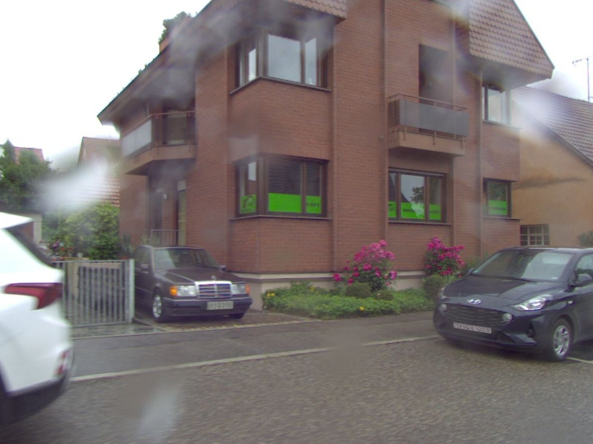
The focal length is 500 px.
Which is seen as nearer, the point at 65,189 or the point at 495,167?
the point at 495,167

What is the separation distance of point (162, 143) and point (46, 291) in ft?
48.5

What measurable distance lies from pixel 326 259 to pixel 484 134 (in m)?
7.07

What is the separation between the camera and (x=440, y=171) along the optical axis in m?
15.0

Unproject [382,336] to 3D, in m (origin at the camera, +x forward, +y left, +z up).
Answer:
(7.80, -1.29, -1.68)

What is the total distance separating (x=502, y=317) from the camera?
705 cm

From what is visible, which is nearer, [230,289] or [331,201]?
[230,289]

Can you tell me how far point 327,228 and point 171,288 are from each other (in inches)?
191

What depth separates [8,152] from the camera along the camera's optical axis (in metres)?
21.6

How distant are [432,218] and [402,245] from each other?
4.45 feet

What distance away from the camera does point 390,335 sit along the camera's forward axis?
784 centimetres

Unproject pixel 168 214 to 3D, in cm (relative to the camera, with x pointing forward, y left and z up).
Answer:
(1549, 407, 23)

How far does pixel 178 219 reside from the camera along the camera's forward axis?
15403mm

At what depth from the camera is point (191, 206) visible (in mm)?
14052

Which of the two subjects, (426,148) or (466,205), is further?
(466,205)

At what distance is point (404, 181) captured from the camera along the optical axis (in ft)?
52.4

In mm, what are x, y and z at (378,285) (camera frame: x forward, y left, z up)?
(11647, -1834, -1395)

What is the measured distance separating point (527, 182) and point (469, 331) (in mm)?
15949

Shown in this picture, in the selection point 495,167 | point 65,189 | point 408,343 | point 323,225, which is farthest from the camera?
point 65,189

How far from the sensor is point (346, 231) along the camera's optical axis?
41.7ft

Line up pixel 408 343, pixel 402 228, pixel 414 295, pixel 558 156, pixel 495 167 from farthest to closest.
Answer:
pixel 558 156, pixel 495 167, pixel 402 228, pixel 414 295, pixel 408 343

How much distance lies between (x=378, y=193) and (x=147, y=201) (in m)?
8.23

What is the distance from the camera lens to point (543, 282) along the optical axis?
712 cm
